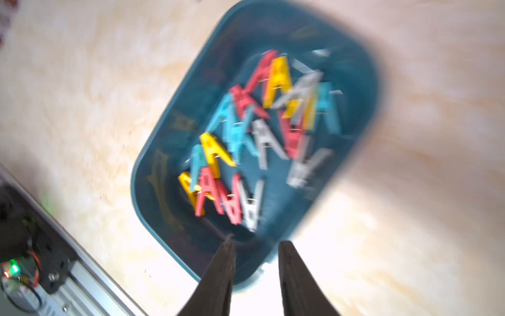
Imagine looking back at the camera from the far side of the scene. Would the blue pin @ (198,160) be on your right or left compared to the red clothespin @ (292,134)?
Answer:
right
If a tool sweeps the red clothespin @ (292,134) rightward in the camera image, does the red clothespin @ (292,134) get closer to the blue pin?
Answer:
no
